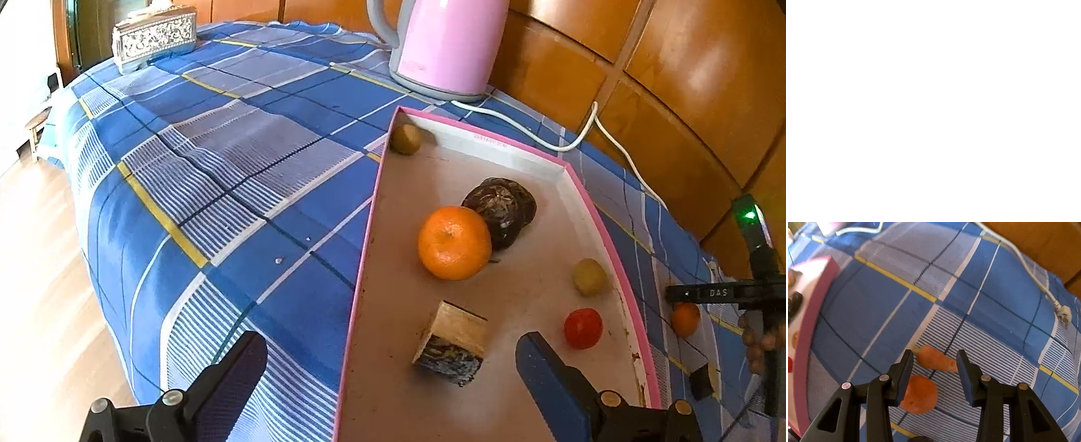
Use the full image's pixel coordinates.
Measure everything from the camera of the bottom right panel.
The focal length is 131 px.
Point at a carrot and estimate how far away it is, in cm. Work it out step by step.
Pixel: (937, 359)
Endpoints: (934, 370), (938, 349)
Size in pixels = sqrt((938 - 934)^2 + (370 - 349)^2) = 21 px
Real size ≈ 2.2 cm
Distance from the camera = focal length * real size / size in pixels = 131 * 2.2 / 21 = 13.7 cm
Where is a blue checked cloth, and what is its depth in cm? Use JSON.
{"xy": [886, 305], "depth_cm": 15.5}
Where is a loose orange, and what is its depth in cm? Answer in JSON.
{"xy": [919, 395], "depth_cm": 9.6}
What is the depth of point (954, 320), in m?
0.154
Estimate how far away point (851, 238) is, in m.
0.200
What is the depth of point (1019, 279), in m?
0.161
